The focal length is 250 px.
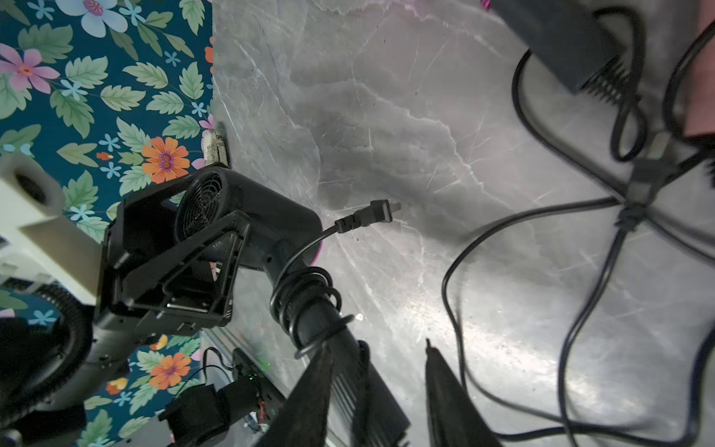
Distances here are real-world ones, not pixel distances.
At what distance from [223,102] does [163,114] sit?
14.9 cm

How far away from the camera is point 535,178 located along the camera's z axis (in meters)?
0.199

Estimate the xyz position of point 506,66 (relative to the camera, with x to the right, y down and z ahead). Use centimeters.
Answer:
(12.6, -12.4, 20.6)

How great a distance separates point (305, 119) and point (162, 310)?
290 mm

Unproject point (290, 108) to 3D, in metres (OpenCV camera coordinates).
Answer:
(-0.106, -0.172, 0.406)

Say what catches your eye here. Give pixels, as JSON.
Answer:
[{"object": "cord", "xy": [306, 300]}, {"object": "plug", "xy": [371, 214]}, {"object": "black hair dryer", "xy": [278, 221]}]

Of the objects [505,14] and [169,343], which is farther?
[169,343]

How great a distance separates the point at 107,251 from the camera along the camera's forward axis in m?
0.201

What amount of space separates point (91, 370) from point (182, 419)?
12.39 inches

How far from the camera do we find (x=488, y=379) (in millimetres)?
236

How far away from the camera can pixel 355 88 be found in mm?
316

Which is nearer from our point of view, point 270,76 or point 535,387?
point 535,387

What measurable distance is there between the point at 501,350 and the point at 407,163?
191 mm

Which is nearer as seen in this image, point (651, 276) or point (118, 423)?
point (651, 276)

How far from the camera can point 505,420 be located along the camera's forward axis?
228 mm

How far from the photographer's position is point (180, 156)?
0.629 meters

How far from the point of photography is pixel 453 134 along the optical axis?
0.240 meters

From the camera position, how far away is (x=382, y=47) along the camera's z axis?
0.936 feet
